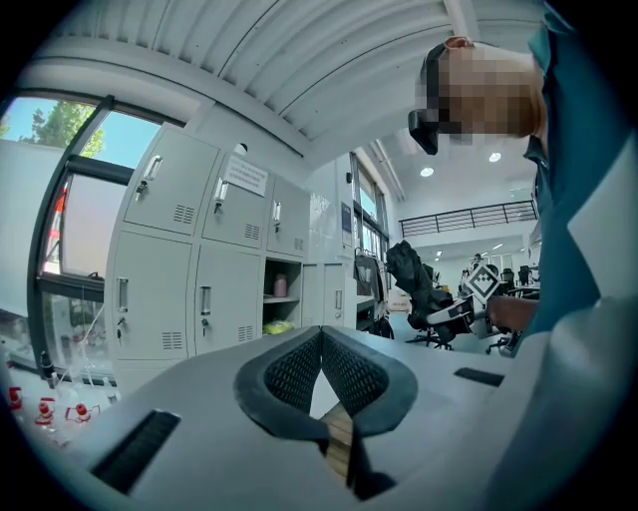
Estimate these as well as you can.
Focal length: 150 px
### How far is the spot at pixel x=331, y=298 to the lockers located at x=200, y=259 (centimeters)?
69.7 centimeters

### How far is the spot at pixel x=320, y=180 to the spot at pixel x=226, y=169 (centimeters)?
172.5 centimeters

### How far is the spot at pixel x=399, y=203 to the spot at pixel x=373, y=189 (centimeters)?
213.0 centimeters

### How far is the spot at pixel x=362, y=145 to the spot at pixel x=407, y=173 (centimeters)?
624.3 centimeters

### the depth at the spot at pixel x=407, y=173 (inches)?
234.3 inches

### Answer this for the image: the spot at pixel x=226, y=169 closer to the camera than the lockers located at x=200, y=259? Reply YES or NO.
NO

